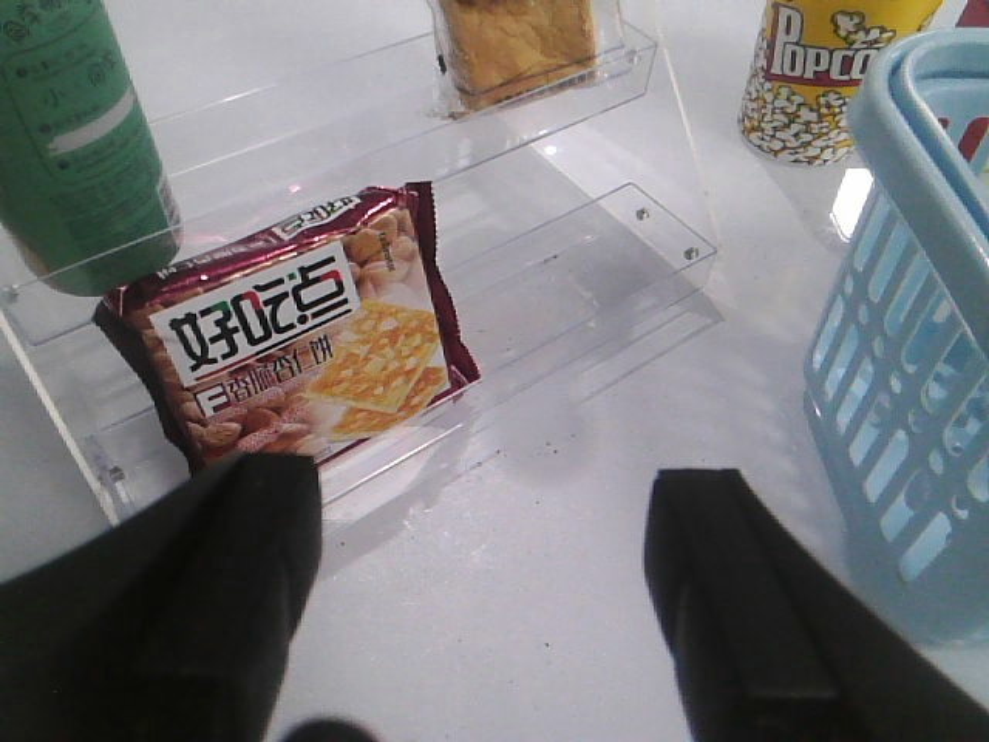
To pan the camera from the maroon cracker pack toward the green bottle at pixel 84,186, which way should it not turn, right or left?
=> Right
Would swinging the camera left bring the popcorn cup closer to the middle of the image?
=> No
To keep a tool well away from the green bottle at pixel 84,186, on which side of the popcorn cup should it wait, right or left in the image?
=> Right
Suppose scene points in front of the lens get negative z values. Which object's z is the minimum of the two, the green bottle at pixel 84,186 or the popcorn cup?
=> The popcorn cup
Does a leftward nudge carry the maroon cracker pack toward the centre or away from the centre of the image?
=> Away from the centre
